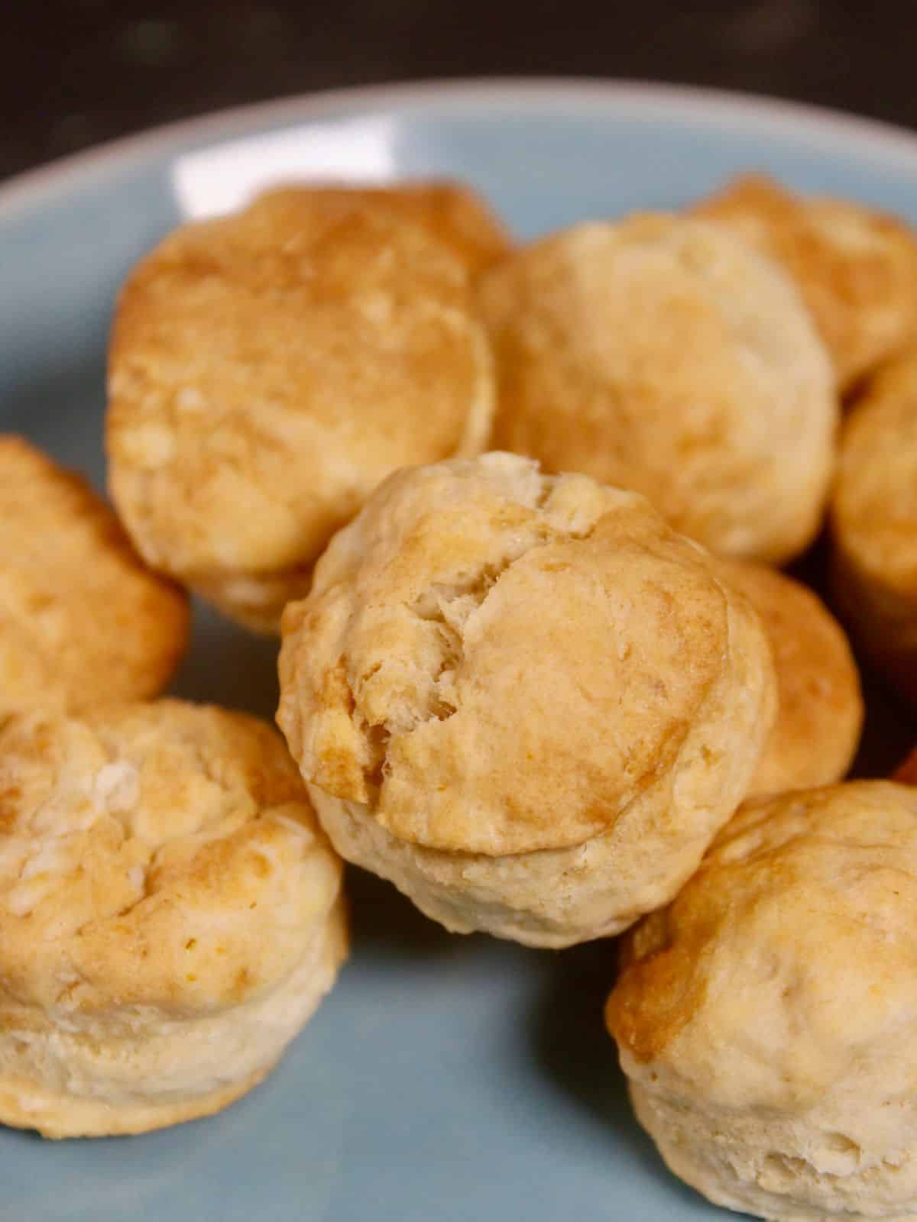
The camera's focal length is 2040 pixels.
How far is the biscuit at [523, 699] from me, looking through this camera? 210 mm or so.
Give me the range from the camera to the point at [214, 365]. Depth: 251 mm.
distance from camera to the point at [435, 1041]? It's about 250 mm away.
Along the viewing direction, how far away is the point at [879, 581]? I'd say 266 mm.
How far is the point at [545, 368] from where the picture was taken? About 270 mm.
